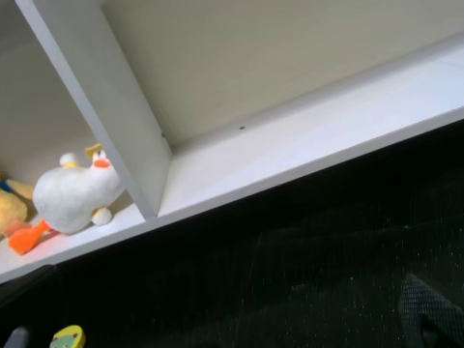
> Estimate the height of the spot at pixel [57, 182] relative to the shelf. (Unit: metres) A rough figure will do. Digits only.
0.06
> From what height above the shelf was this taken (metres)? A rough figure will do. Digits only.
0.15
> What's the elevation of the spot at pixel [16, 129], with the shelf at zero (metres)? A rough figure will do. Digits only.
0.12
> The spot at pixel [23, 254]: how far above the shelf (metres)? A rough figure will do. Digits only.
0.00
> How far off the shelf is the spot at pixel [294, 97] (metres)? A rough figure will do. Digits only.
0.00
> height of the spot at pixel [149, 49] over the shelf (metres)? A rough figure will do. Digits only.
0.14
